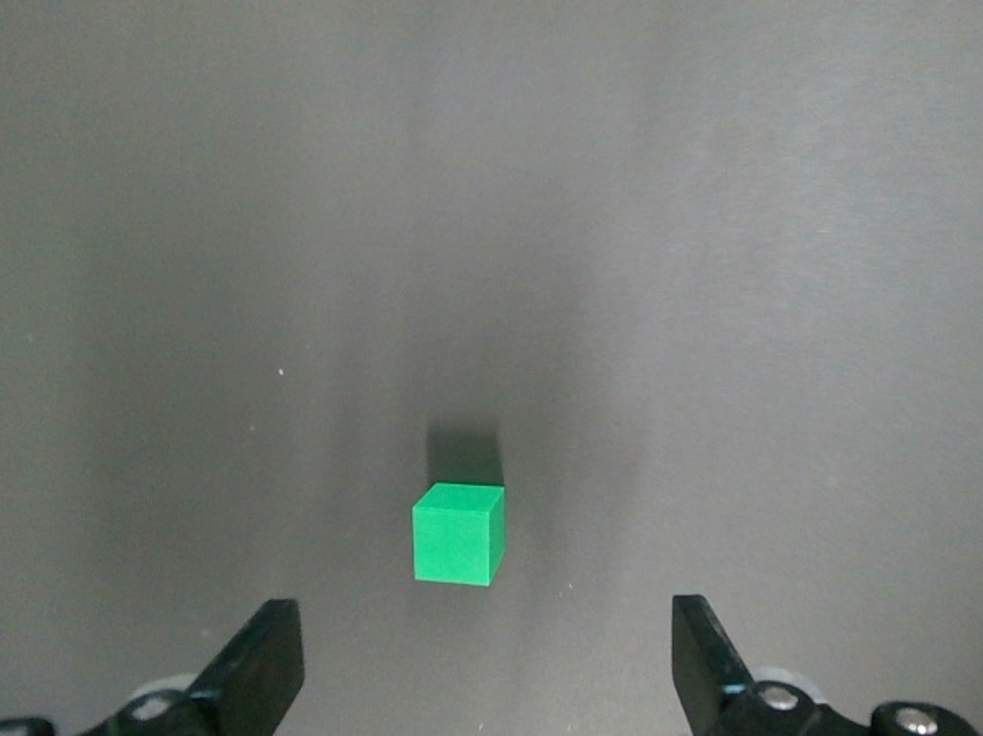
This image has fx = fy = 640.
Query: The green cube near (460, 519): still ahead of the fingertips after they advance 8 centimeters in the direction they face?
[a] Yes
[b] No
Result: a
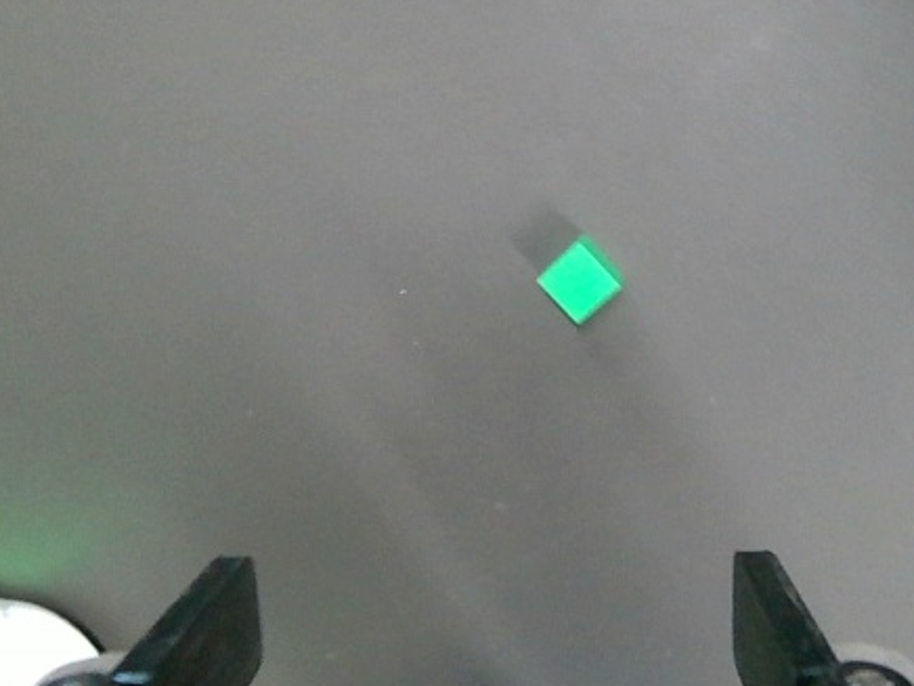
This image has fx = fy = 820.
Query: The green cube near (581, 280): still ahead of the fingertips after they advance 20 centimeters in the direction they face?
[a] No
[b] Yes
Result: b
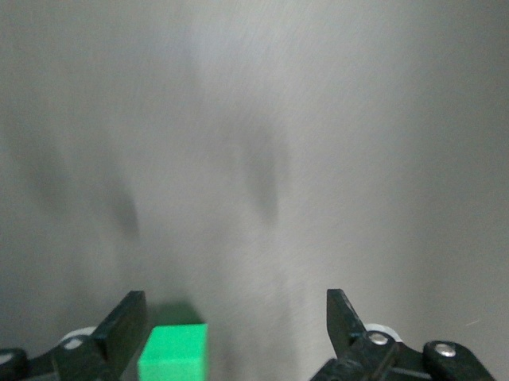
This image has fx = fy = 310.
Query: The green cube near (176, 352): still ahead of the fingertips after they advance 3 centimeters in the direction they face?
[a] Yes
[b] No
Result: b
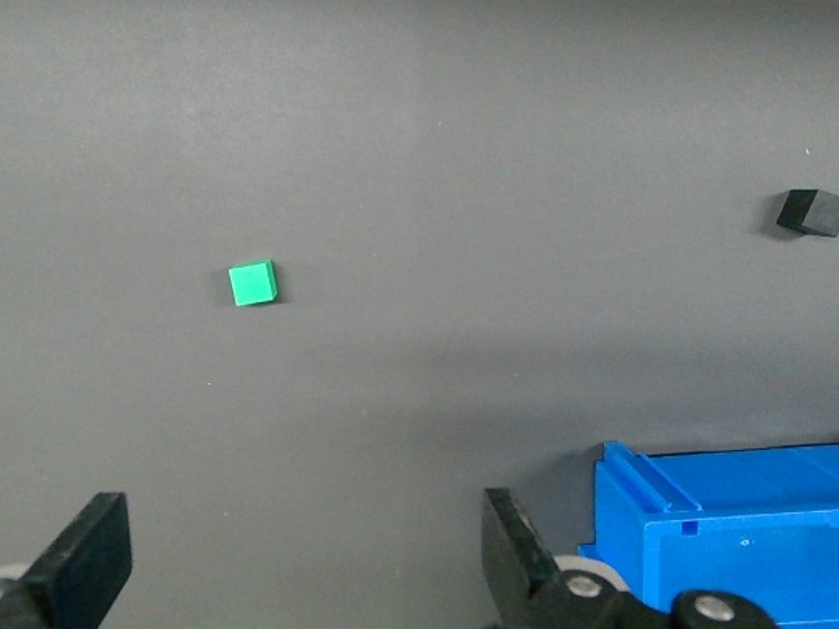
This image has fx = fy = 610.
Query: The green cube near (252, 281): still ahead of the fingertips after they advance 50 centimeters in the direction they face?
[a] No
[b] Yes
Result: a
